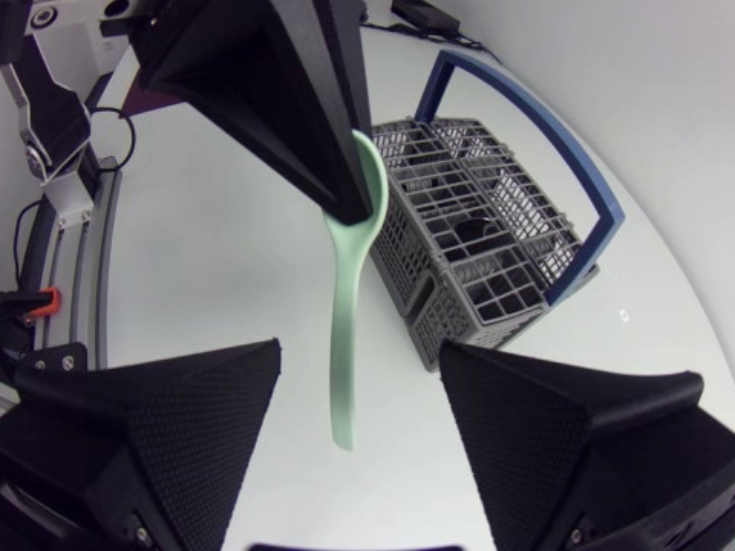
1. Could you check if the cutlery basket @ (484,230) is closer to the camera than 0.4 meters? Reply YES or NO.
YES
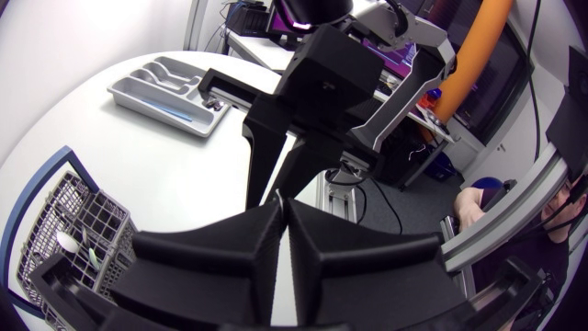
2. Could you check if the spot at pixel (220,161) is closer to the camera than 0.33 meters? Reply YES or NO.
NO
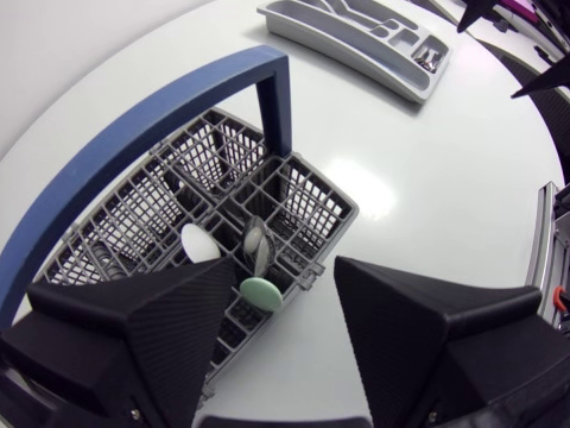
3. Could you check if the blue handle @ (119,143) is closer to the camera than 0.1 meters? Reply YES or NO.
YES
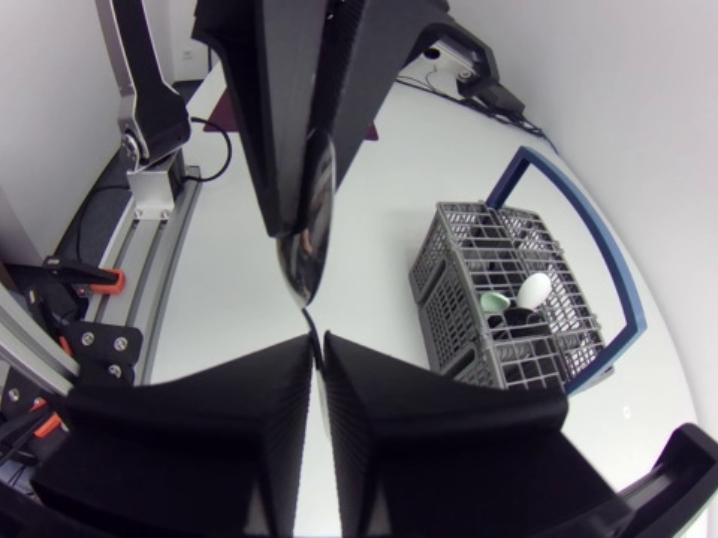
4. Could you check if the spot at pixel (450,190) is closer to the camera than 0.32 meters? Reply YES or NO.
NO
